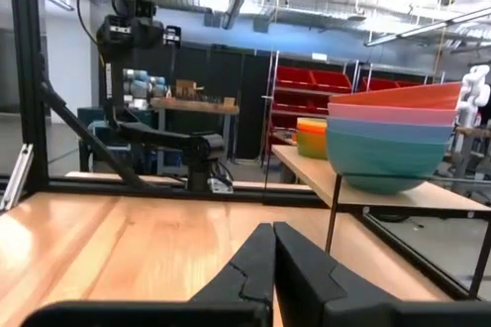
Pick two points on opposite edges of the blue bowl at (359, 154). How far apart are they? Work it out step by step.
Actual size ≈ 12.2 cm
Opposite edges: (328, 156), (433, 171)
Size in the image = √((433 − 328)² + (171 − 156)²) = 106 px
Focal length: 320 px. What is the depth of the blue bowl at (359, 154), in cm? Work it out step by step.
Distance from the camera = focal length × actual size ÷ size in the image = 320 × 12.2 ÷ 106 = 36.8 cm
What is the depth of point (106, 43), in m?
0.730
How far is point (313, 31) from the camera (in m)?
4.870
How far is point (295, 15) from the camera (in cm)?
479.3
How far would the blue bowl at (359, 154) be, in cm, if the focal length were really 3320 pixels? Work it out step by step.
Distance from the camera = focal length × actual size ÷ size in the image = 3320 × 12.2 ÷ 106 = 382.1 cm
